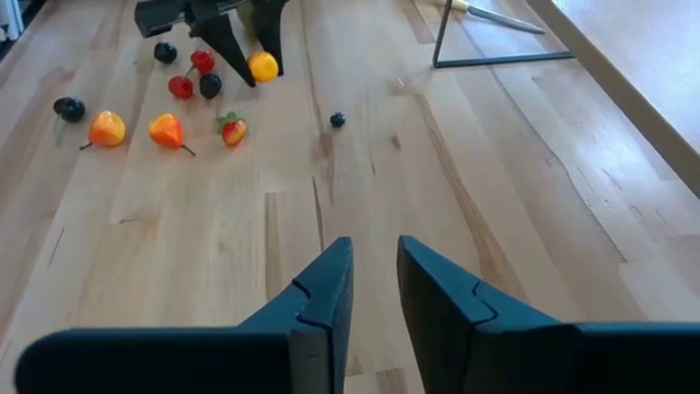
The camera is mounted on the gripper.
**Which way should the wrist camera pan, left or right, to push the dark berry near (164, 50) out of the image soonest?**
right

**With the picture turned half a revolution, where would the gripper lie relative to the orange fruit near (264, 66), left or right?**
left

